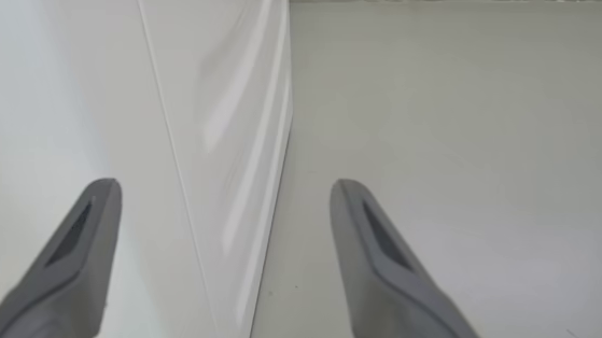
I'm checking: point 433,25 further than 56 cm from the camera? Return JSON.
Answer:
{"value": true}
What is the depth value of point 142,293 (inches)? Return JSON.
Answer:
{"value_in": 9.3}
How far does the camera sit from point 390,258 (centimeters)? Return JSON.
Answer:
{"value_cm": 8.6}
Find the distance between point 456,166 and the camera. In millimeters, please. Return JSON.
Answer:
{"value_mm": 708}
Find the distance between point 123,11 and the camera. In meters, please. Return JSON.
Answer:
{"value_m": 0.181}
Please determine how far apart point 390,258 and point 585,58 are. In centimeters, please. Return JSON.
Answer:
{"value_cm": 91.0}
